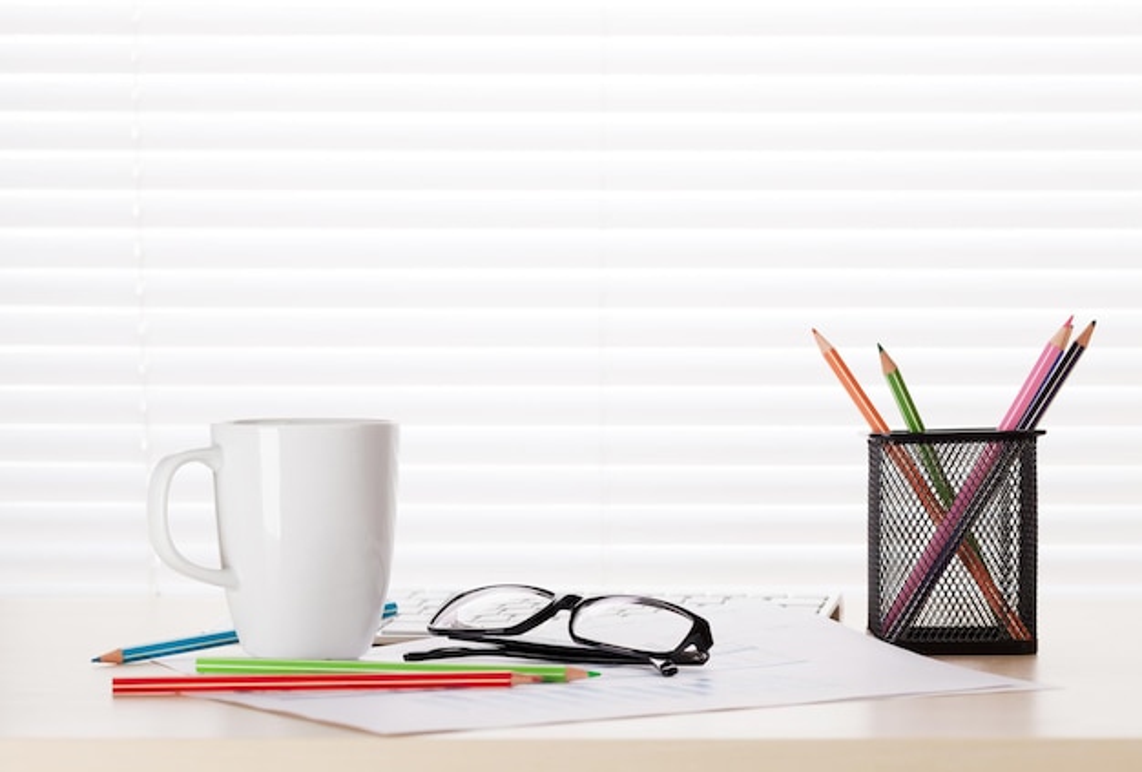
Tip to tip, the green colored pencil @ (x=378, y=668) measures about 16.6 cm.
A ruler laid along the red colored pencil @ (x=309, y=683) would read about 17.4 cm.
The estimated depth of the white ceramic mug @ (x=294, y=530) from the camera is 99.0 cm.
The black mesh pencil holder @ (x=953, y=541) is approximately 7.7 cm in width.
